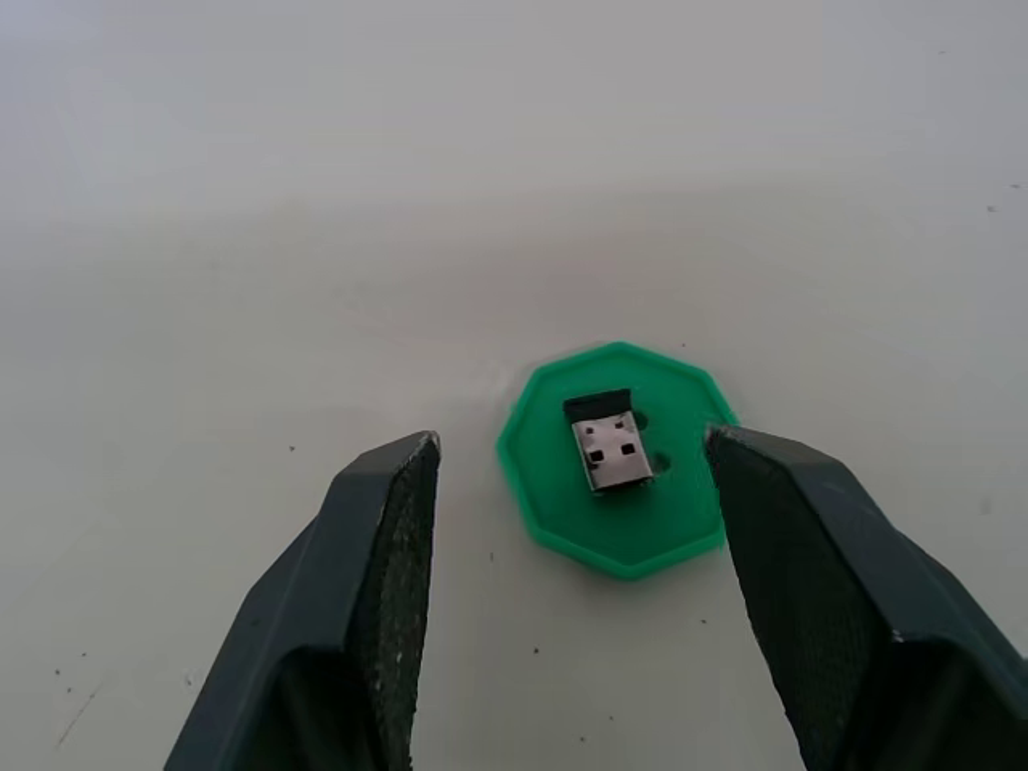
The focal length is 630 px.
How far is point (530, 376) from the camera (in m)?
0.139
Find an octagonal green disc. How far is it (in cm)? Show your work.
Location: (633, 530)
Endpoints: (517, 500), (733, 416)
Apparent size = √((733 − 517)² + (500 − 416)²) = 232 px
True size ≈ 4.8 cm
Depth = focal length × true size / apparent size = 630 × 4.8 / 232 = 13.0 cm
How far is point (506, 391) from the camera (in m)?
0.141
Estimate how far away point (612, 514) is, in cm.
12.1
